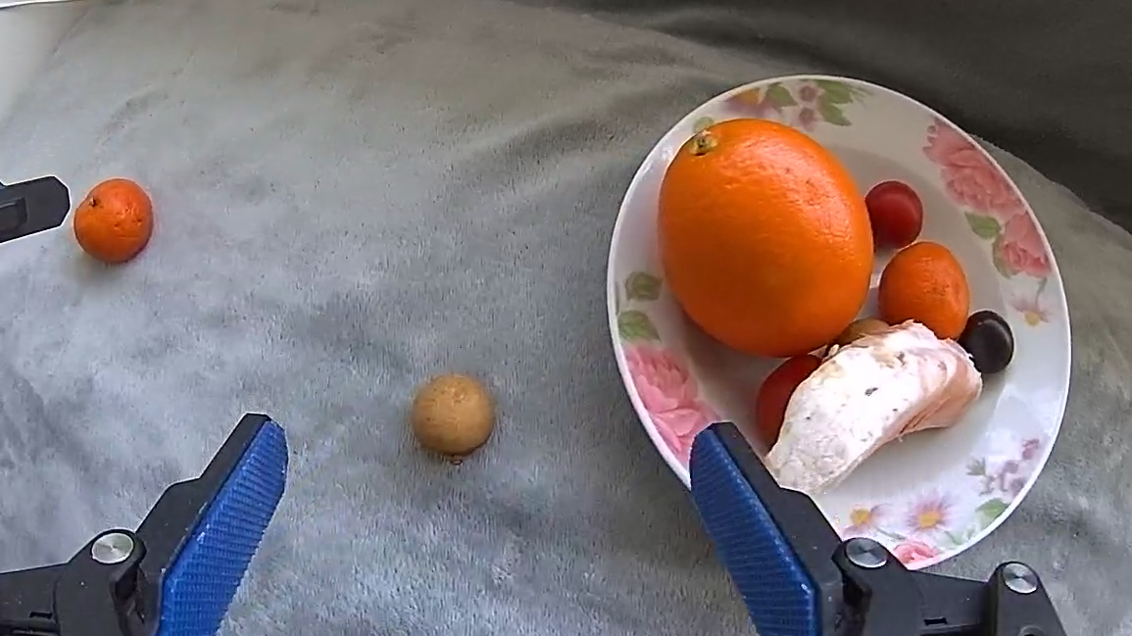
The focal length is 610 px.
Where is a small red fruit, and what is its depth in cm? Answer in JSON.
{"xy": [896, 211], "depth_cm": 18.2}
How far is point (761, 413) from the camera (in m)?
0.167
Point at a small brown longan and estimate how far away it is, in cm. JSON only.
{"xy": [455, 410], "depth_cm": 17.5}
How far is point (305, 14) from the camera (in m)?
0.304
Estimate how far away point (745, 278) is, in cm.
14.7
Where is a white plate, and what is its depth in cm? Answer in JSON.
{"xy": [933, 489], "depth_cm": 14.1}
